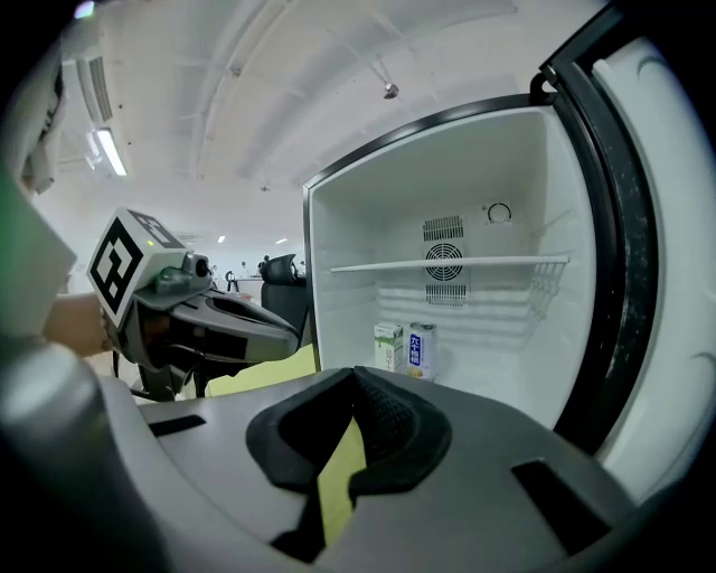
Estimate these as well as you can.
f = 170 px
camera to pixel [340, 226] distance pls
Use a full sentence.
The depth at pixel [340, 226] is 13.8 in.
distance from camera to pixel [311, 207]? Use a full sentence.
Pixel [311, 207] has a depth from the camera of 11.8 in.
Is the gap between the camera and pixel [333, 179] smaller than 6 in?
No
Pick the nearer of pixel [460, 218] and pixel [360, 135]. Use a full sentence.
Measured from the camera, the closer of pixel [460, 218] and pixel [360, 135] is pixel [460, 218].
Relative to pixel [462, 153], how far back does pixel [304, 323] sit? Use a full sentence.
Pixel [304, 323] sits deeper in the scene than pixel [462, 153], by 26.1 in.
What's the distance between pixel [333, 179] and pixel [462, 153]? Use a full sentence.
The Euclidean distance from pixel [333, 179] to pixel [462, 153] measures 7.9 in.
